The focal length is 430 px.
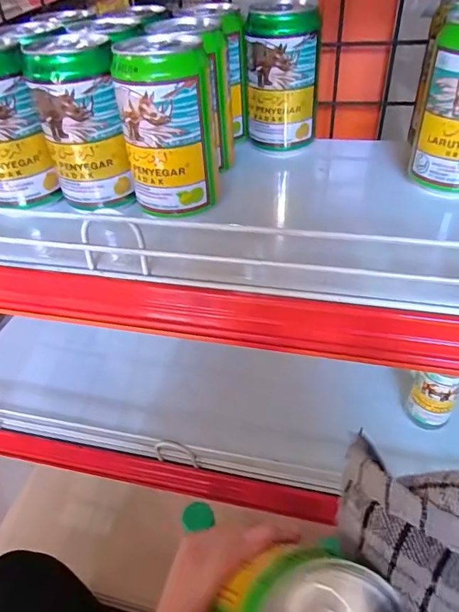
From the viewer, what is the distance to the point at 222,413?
481mm

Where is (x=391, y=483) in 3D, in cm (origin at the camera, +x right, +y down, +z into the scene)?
(5.6, 6.2, 15.1)

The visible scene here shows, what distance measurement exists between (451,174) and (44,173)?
0.309 meters

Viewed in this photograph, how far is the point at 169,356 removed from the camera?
56.8 centimetres

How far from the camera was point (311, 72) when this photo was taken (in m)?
0.367

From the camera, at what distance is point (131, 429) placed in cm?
49.6

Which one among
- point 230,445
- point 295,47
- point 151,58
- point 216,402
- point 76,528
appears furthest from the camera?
point 76,528

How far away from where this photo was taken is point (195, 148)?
0.976ft

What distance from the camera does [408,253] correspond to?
27.5cm

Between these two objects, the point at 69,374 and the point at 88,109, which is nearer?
the point at 88,109

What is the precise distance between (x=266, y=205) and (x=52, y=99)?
0.733 ft

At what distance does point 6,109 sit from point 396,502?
1.092ft

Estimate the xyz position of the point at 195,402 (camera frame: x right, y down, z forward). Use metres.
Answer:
(-0.040, 0.113, 0.505)

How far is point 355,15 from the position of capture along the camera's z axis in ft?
1.317

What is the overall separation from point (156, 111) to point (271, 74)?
0.138m

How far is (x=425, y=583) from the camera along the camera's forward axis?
0.455 ft

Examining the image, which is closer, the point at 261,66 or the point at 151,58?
the point at 151,58

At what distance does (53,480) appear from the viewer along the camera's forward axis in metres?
0.720

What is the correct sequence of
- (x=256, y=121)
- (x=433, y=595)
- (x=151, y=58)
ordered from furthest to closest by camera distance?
(x=256, y=121), (x=151, y=58), (x=433, y=595)

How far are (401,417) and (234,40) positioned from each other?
407 millimetres

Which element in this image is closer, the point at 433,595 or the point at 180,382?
the point at 433,595

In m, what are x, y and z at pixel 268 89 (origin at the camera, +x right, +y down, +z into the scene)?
(0.033, -0.185, 0.371)

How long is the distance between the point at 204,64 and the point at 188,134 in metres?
0.043
